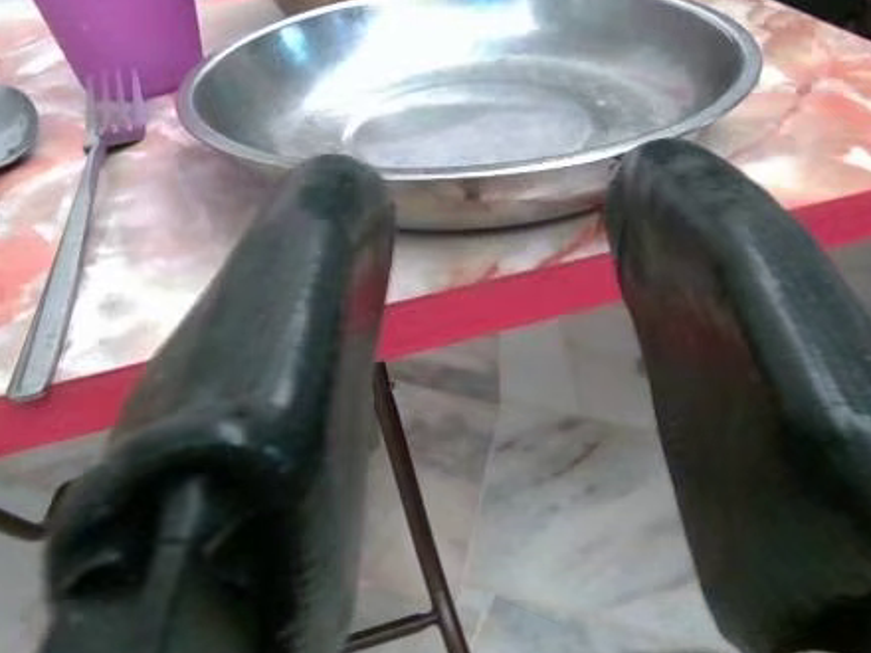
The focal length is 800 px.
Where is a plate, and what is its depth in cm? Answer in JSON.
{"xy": [474, 88], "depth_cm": 30.8}
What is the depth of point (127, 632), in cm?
6.2
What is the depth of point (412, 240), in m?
0.236
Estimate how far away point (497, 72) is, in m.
0.318
